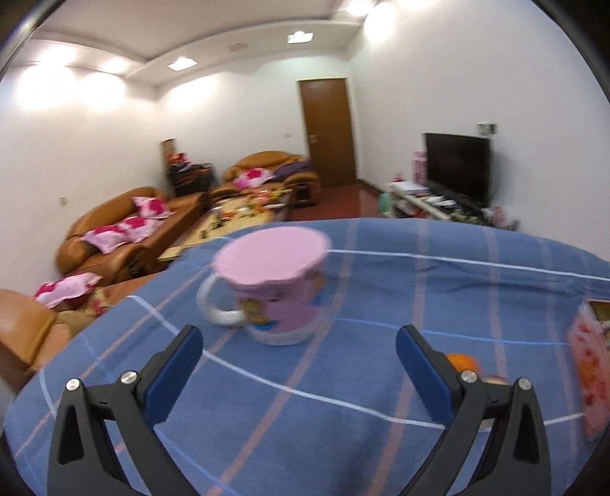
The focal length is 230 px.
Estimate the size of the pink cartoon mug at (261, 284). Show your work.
Actual size ≈ 11.0 cm
Opposite edges: (257, 340), (267, 229)
Size in pixels = √((267 − 257)² + (340 − 229)²) = 111 px
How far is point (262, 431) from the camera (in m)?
0.130
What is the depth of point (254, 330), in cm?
20.5
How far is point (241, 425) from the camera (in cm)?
13.4
